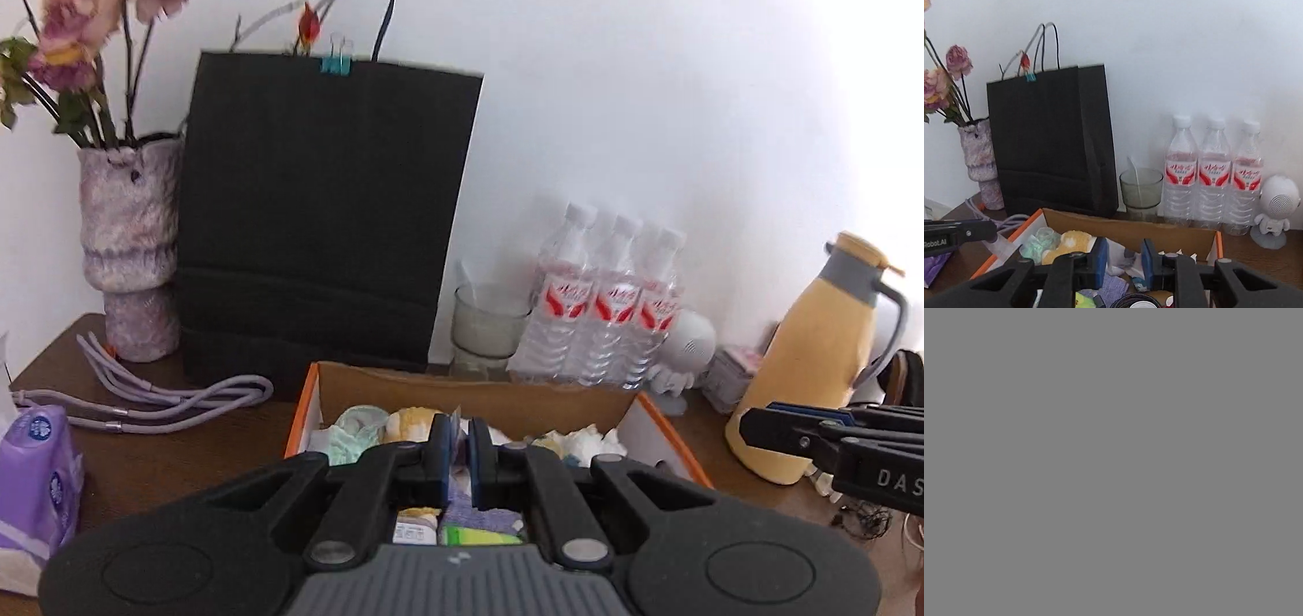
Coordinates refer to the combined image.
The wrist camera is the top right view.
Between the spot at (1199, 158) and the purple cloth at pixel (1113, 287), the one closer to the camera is the purple cloth at pixel (1113, 287).
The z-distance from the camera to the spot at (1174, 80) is 43.2 cm.
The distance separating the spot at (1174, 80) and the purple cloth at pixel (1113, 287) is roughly 36.9 cm.
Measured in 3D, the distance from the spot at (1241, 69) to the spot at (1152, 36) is 17.0 cm.
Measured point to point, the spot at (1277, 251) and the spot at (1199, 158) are 24.0 cm apart.
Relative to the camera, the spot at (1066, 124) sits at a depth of 41.1 cm.
